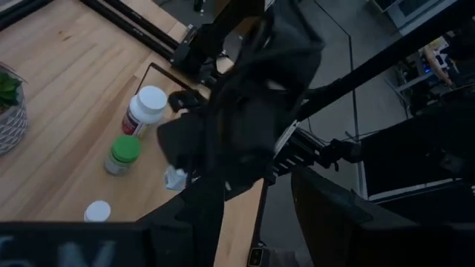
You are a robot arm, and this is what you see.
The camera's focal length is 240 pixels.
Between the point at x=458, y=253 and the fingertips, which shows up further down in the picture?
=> The point at x=458, y=253.
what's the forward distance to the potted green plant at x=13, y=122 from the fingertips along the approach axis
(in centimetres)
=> About 25.8cm.
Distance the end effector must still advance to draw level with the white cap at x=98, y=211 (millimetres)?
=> About 214mm.
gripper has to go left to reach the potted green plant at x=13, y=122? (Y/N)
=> Y.
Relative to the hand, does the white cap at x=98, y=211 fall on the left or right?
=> Left.
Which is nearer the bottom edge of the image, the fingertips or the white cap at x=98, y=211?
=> The white cap at x=98, y=211.
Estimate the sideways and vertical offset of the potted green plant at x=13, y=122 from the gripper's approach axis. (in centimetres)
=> 36.2cm left, 5.1cm down.
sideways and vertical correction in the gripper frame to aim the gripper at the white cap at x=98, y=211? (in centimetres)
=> 23.2cm left, 18.3cm down.
